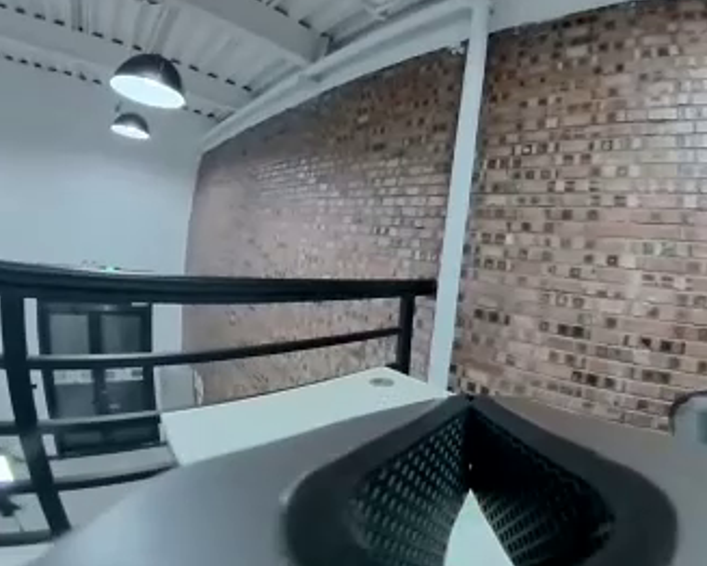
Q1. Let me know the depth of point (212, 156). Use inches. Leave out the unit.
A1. 200.8

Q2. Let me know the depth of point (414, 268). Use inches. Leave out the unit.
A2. 69.2

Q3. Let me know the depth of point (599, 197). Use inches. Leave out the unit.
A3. 38.9

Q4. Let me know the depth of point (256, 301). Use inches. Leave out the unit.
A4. 42.6

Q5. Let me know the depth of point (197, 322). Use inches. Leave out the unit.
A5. 204.3

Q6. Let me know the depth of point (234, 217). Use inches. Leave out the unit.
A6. 156.9

